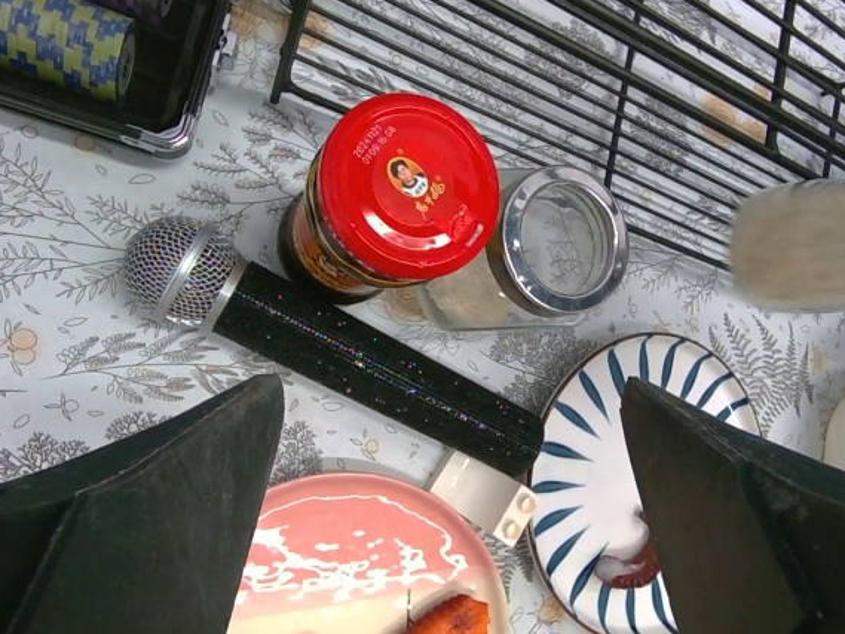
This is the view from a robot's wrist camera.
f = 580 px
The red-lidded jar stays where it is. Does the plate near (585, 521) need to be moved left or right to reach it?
left
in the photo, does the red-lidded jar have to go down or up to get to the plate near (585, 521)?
down
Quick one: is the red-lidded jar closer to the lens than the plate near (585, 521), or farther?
closer
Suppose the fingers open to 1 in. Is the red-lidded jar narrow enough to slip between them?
no
